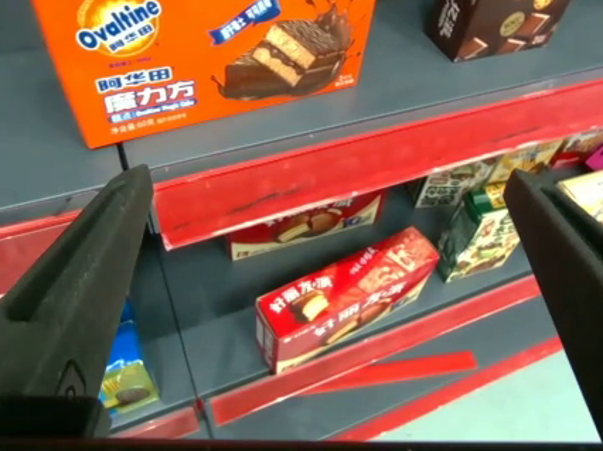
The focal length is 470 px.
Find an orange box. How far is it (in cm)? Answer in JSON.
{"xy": [203, 31], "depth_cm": 23.1}
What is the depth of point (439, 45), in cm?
33.5
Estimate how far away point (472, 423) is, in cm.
116.0
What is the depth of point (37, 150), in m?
0.250
